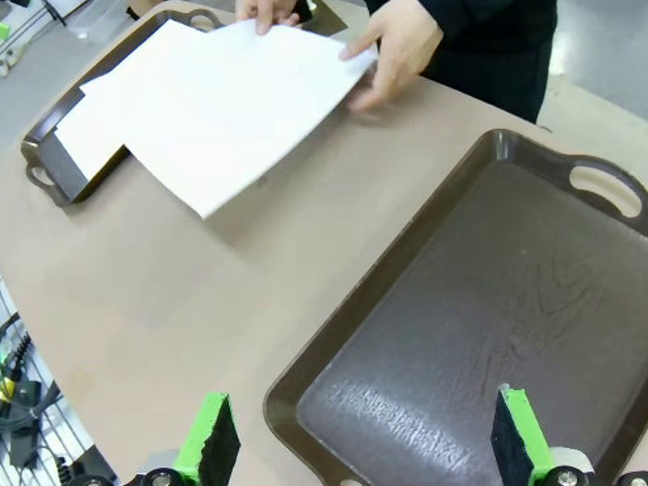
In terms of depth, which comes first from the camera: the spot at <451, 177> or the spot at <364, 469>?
The spot at <364, 469>.
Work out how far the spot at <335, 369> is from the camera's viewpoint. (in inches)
About 17.6 inches from the camera.
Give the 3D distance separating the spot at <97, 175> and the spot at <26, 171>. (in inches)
7.3 inches or so.
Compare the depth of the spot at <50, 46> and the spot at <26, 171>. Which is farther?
The spot at <50, 46> is deeper.
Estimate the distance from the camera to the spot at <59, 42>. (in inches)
Around 116.4 inches.
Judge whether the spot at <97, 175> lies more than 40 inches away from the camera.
no
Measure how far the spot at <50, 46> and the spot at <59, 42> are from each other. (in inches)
I'd say 5.3 inches.
